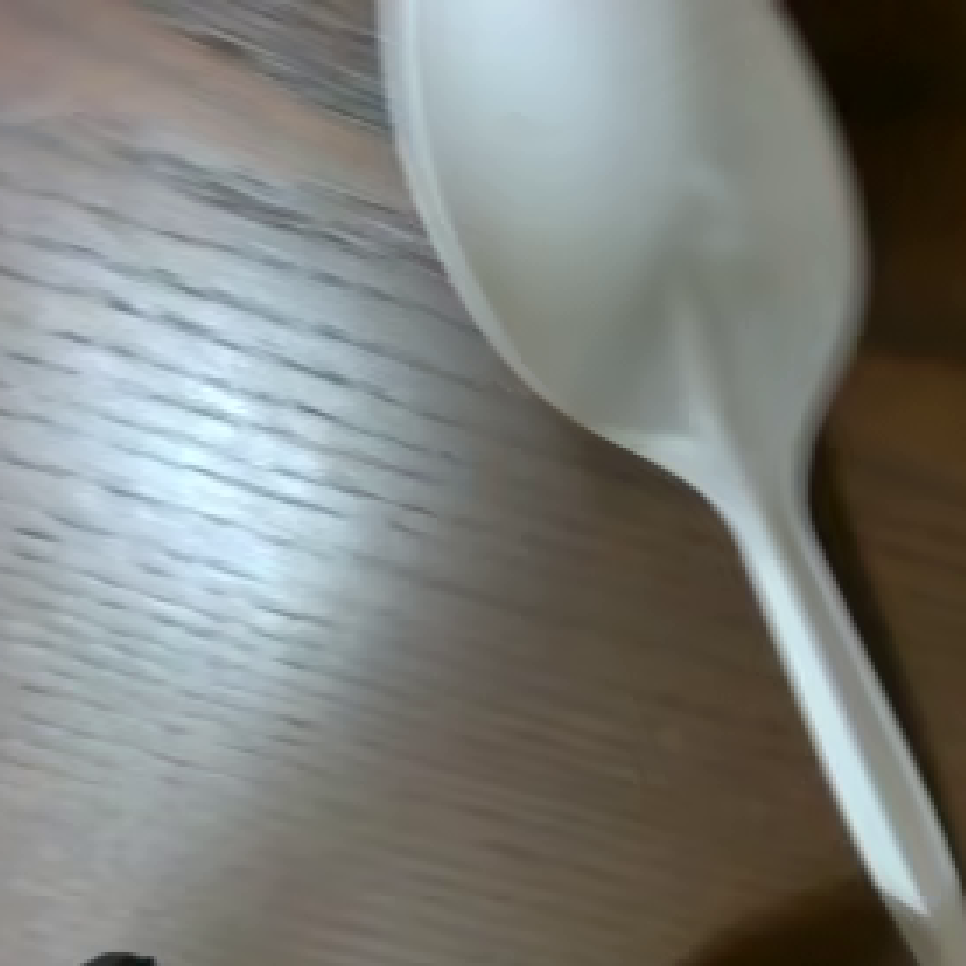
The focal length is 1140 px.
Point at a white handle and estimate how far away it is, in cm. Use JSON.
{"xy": [869, 768], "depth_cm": 15.5}
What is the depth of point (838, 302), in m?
0.12
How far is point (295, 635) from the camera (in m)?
0.15
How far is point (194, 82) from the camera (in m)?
0.11
